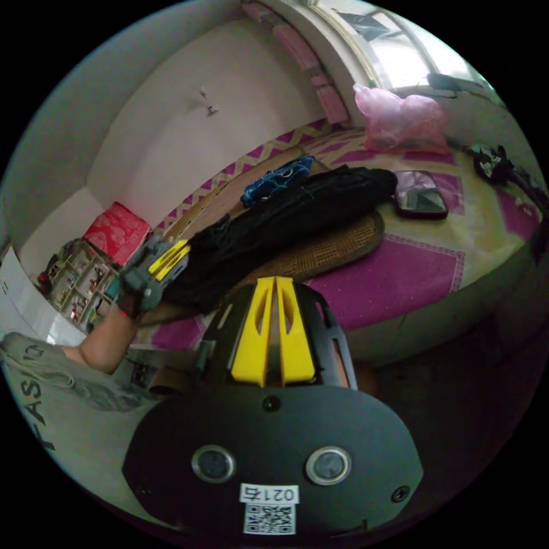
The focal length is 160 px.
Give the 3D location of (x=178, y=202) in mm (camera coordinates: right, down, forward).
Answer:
(-1640, -1298, 2283)

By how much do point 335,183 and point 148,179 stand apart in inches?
122.40

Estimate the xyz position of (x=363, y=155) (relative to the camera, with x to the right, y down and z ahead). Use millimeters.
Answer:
(373, -525, 512)

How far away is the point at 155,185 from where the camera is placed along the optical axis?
200.4 centimetres

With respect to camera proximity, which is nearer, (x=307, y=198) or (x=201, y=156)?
(x=307, y=198)

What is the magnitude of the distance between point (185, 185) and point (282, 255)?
8.736 ft

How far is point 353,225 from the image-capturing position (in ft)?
0.921

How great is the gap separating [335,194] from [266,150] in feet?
7.025

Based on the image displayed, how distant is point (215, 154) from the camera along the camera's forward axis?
177.9 centimetres

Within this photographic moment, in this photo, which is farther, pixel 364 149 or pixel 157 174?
pixel 157 174

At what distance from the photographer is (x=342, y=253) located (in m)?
0.254

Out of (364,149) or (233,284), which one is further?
(364,149)

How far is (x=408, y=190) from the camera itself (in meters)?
0.243

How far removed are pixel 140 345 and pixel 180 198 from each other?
2605 millimetres

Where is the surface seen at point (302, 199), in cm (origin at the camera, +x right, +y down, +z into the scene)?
(5.5, -16.2, 30.4)

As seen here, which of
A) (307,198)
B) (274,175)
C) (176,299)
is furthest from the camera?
(274,175)

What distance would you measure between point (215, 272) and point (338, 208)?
305 millimetres

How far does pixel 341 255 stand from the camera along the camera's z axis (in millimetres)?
253

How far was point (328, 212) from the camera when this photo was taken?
0.278 metres

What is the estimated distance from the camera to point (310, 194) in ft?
0.976

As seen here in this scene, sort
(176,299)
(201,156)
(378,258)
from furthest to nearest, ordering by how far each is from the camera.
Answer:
(201,156), (176,299), (378,258)

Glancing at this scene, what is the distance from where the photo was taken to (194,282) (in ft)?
1.341

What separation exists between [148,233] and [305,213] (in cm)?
356.0
